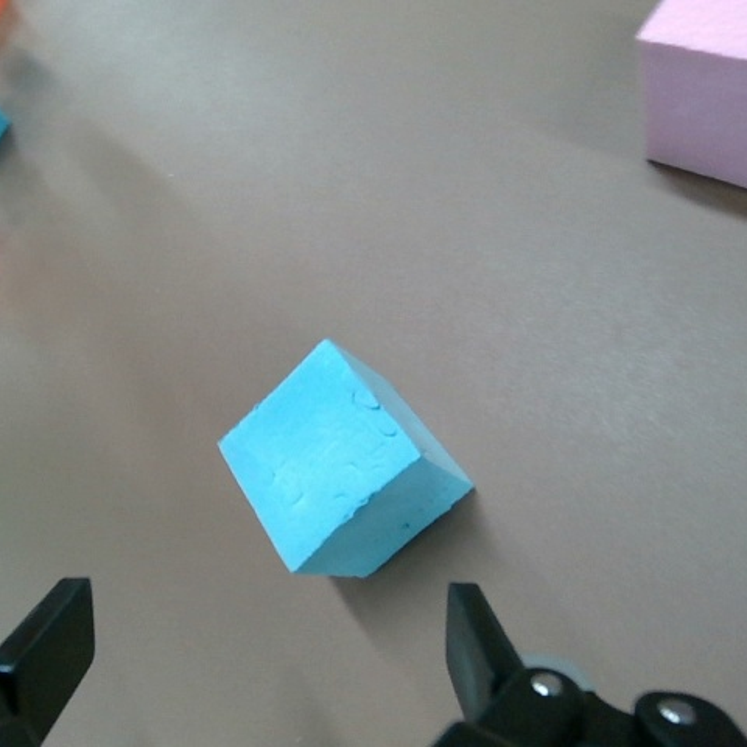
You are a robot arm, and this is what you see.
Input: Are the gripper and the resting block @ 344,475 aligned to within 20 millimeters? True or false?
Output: false
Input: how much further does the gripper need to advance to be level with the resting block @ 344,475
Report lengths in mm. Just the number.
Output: 41
